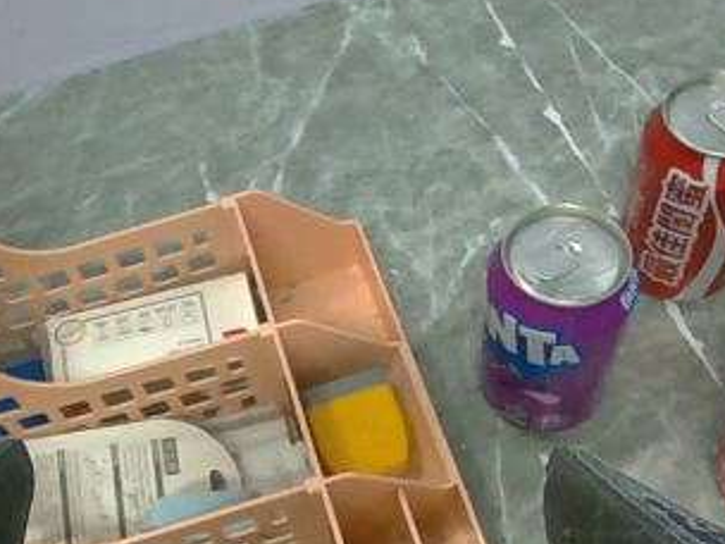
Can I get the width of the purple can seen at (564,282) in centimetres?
5.9 cm
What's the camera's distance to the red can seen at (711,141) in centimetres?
42.0 cm
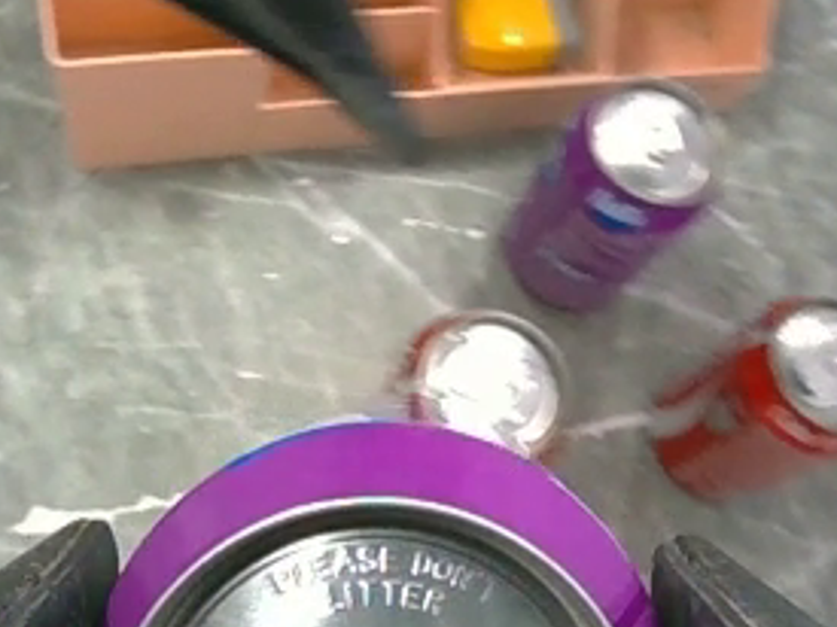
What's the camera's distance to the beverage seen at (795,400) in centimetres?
44.5 cm
